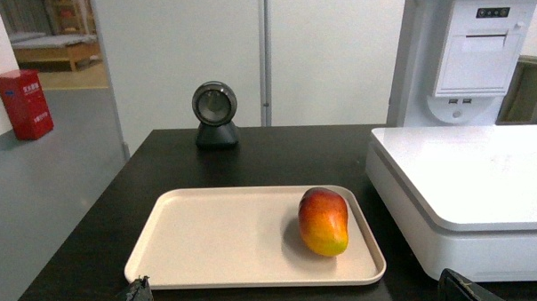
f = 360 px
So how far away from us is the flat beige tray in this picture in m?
Looks like 0.490 m.
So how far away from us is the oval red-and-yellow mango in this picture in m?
Looks like 0.424 m.
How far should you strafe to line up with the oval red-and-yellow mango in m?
I'd say 0.069 m right.
